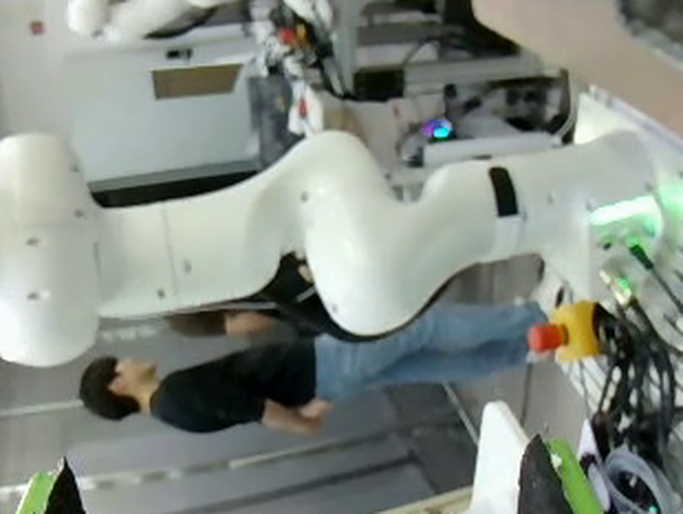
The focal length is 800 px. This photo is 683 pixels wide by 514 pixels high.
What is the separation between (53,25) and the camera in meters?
5.367

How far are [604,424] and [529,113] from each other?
190.6 centimetres

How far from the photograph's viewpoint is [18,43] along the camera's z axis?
5328 millimetres

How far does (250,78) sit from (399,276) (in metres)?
2.362

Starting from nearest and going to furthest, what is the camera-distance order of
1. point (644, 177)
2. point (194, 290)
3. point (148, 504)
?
point (194, 290), point (644, 177), point (148, 504)

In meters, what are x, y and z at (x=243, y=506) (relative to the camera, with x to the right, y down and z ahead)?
(-0.451, 1.175, 3.674)

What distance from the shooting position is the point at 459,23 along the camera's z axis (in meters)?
2.584

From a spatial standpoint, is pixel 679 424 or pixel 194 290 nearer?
pixel 194 290

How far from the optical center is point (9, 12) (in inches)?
205.88

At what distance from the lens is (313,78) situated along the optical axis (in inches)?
95.08

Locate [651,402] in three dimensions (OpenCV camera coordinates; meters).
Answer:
(0.382, 0.176, 0.933)

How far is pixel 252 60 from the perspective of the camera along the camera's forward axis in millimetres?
2938

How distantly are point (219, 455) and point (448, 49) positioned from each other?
2.343m

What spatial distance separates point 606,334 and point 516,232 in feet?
0.788

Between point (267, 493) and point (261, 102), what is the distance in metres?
1.879

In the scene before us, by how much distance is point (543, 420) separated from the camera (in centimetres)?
307.1

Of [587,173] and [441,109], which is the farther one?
[441,109]

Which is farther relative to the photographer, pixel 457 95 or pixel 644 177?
pixel 457 95

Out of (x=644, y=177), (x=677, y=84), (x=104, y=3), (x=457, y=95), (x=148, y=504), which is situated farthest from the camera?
(x=148, y=504)

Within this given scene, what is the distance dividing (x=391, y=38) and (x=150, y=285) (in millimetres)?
1956

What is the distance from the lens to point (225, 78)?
3.130 meters

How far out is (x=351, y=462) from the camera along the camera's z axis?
12.748 ft

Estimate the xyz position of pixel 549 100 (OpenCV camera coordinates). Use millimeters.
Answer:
(717, -532, 2676)
